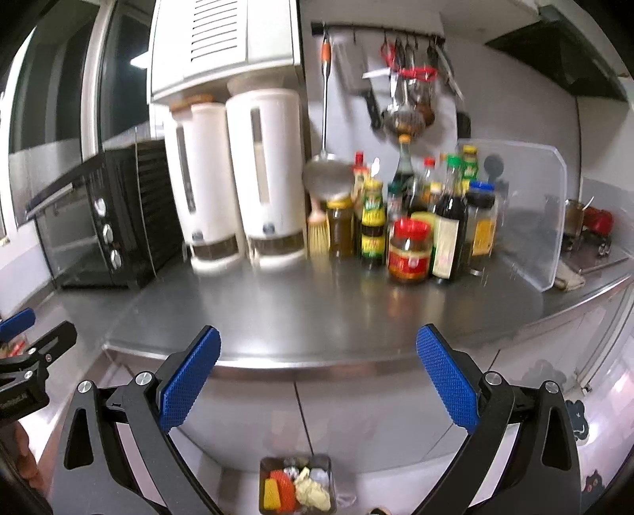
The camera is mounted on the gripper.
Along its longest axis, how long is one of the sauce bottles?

~12.0 cm.

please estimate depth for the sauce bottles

~39.7 cm.

